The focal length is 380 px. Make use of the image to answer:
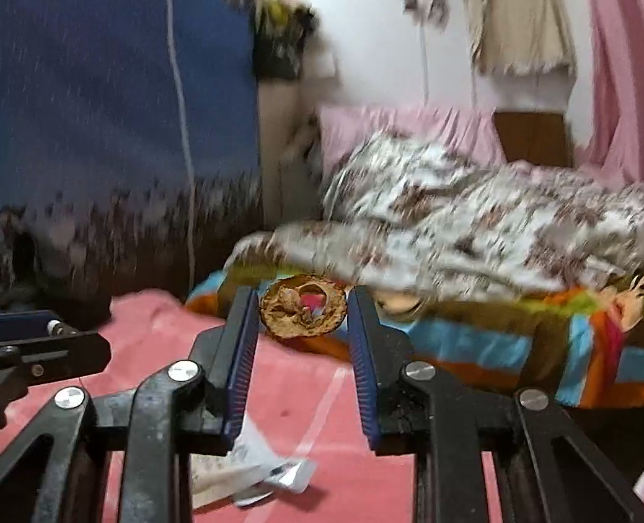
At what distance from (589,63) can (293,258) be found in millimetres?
2151

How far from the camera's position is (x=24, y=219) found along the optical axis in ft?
2.40

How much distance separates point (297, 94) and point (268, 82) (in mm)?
536

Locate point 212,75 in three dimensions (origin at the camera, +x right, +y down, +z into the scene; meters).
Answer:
(-0.466, -0.787, 1.442)

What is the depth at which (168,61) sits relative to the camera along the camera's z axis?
115.8cm

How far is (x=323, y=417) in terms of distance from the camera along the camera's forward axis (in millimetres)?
271

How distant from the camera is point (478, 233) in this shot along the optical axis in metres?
0.90

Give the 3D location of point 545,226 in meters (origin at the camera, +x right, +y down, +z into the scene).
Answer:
(0.549, -0.066, 0.815)

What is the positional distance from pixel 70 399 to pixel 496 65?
2675 millimetres

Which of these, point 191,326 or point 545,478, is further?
point 191,326

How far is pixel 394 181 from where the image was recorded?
1256 mm

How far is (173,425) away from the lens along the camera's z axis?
69 mm

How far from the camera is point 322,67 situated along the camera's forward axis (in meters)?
2.50

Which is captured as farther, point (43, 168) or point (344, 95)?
point (344, 95)

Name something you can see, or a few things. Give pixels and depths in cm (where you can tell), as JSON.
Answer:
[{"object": "blue fabric wardrobe", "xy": [89, 106], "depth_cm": 86.4}, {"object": "walnut shell", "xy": [304, 308]}]

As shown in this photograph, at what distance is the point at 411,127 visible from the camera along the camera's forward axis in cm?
234.4

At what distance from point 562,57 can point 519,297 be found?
215.3cm

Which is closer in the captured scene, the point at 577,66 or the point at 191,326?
the point at 191,326
